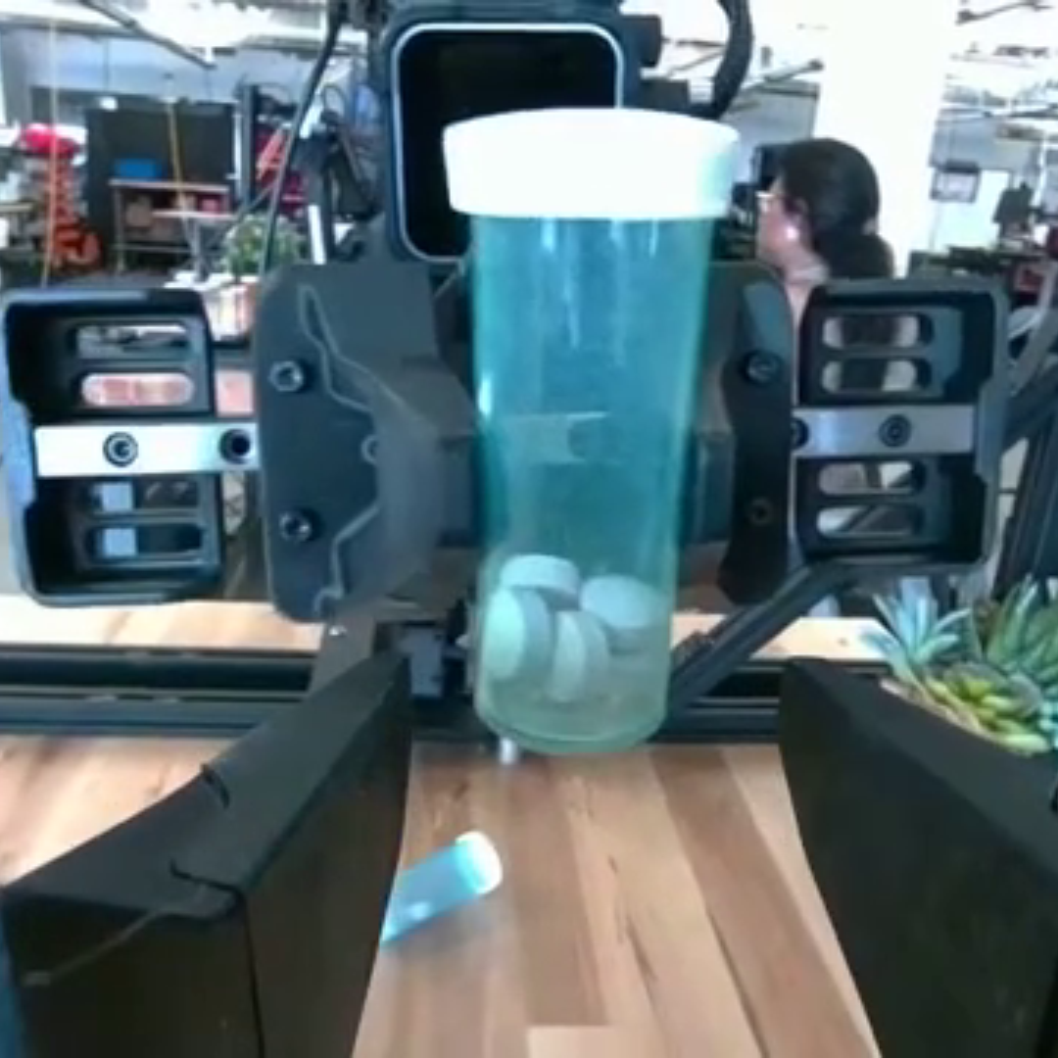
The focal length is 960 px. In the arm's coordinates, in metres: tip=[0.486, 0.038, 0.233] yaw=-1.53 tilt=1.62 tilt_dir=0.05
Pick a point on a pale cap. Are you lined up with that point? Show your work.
Pale cap: at (589, 166)
Spot straight below the gripper: (614, 703)
Error right in the picture: about -0.007 m
Error up in the picture: about -0.009 m, after correcting for the viewing angle (in raw pixels, the point is above the landing spot)
Picture right, in the arm's axes = (cos(yaw), sin(yaw)) = (cos(-1.53), sin(-1.53)) = (0.041, -0.999)
Picture up, in the arm's axes = (-sin(yaw), cos(yaw)) = (0.999, 0.041)
Move = error right * picture right + error up * picture up = -0.007 * (0.041, -0.999) + (-0.009) * (0.999, 0.041) = (-0.009, 0.007) m
Target = tip + move = (0.486, 0.038) + (-0.009, 0.007) = (0.477, 0.045) m
Length of the move = sqrt((-0.009)^2 + 0.007^2) = 0.011 m
Lined up (within 0.02 m)? 0.011 < 0.02, so yes
